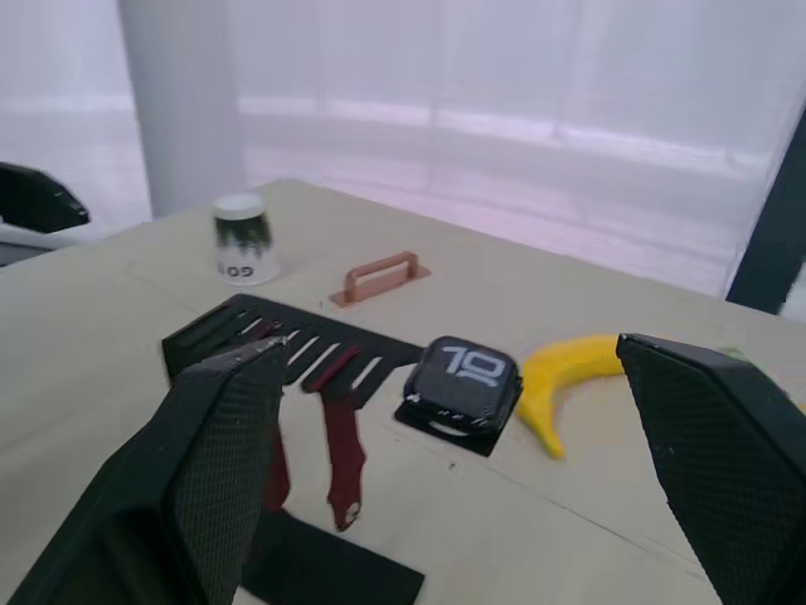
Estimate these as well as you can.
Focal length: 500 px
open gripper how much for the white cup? about 6.4 centimetres
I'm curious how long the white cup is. about 11.0 centimetres
